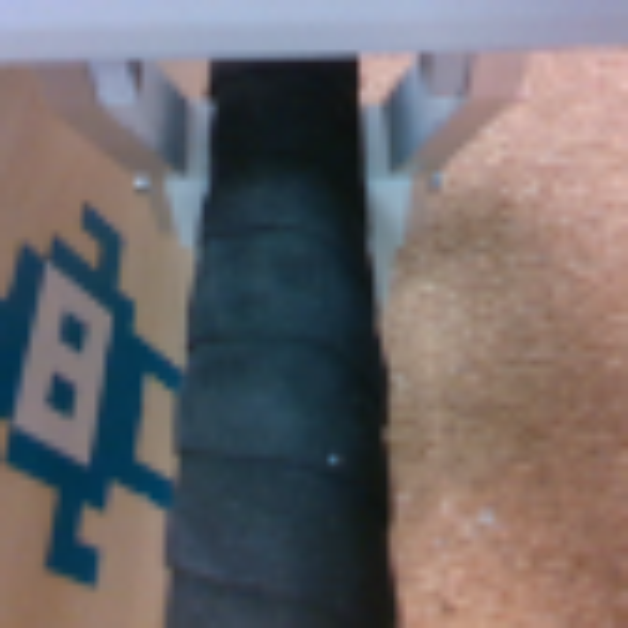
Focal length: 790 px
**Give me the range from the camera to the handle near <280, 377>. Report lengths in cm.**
~11.0 cm.

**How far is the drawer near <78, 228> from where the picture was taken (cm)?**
~15.2 cm.

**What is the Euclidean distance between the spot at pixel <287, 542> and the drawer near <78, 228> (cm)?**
~8.1 cm.

